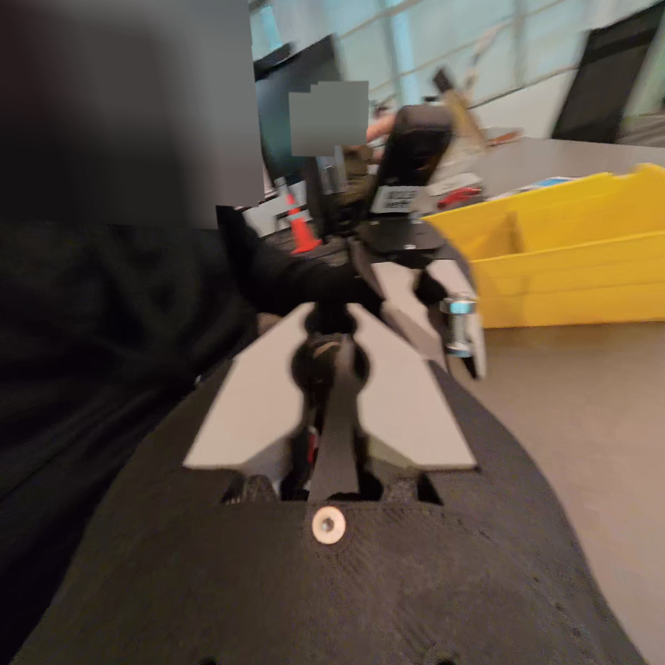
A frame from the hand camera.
Query: Judging from the image, how far is the yellow bin @ (561, 273) from the spot at (219, 381)? Use a full sentence.
Result: The spot at (219, 381) lies at a distance from the yellow bin @ (561, 273) of about 34 cm.
Query: Judging from the image, how far is the spot at (491, 111) from the spot at (127, 450)? Use a full sentence.
Result: The spot at (127, 450) lies at a distance from the spot at (491, 111) of about 549 cm.
Query: Judging from the image, how far is the spot at (369, 57) from the spot at (266, 27)? Use a full sentence.
Result: The spot at (266, 27) lies at a distance from the spot at (369, 57) of about 140 cm.
Query: Judging from the image, how far is the spot at (322, 243) from the spot at (194, 476)? Use a full sentence.
Result: The spot at (194, 476) lies at a distance from the spot at (322, 243) of about 362 cm.
Query: closer one? the spot at (194, 476) / the yellow bin @ (561, 273)
Use a full sentence.
Result: Of the spot at (194, 476) and the yellow bin @ (561, 273), the shallower in depth is the spot at (194, 476).
